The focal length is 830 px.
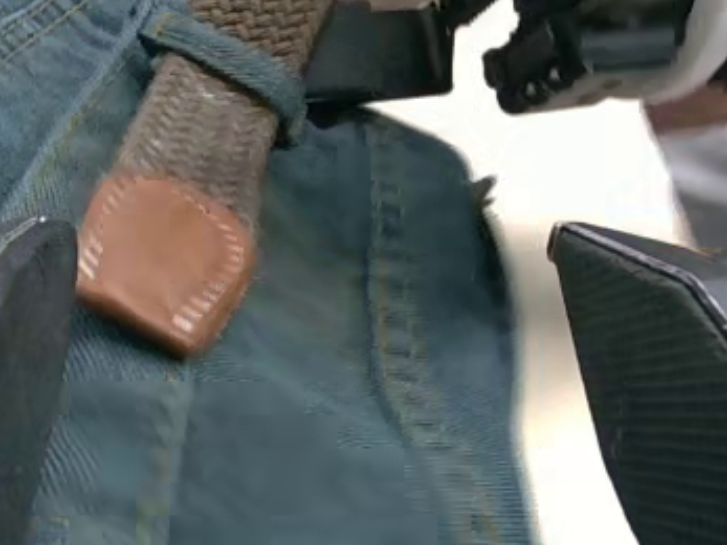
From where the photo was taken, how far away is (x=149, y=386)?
0.140 metres

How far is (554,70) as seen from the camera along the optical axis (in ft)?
0.687

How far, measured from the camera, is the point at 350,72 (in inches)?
8.63

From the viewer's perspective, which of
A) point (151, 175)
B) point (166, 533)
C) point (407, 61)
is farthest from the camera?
point (407, 61)

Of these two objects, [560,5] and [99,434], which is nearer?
[99,434]

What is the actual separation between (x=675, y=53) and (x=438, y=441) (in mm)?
112

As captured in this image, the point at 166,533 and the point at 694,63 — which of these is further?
the point at 694,63

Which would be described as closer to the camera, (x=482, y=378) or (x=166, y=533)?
(x=166, y=533)

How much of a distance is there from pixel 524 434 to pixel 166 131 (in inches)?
4.57

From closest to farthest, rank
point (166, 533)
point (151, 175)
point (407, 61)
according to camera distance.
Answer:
point (166, 533), point (151, 175), point (407, 61)

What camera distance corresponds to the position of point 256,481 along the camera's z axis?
0.469ft

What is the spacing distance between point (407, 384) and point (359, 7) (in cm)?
9.7

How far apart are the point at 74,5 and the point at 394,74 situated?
0.303ft

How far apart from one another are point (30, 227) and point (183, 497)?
64mm

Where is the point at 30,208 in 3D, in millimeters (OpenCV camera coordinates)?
(-66, -12, 157)

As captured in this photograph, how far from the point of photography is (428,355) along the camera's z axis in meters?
0.200

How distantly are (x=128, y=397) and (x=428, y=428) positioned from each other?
0.071 meters

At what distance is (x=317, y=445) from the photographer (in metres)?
0.158

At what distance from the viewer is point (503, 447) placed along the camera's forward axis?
193 mm

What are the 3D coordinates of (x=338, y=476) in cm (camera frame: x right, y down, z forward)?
(-0.5, 3.7, 15.5)

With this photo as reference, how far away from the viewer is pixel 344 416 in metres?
0.169

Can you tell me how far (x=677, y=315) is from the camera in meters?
0.075

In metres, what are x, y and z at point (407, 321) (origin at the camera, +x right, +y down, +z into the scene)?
(0.010, 0.012, 0.204)
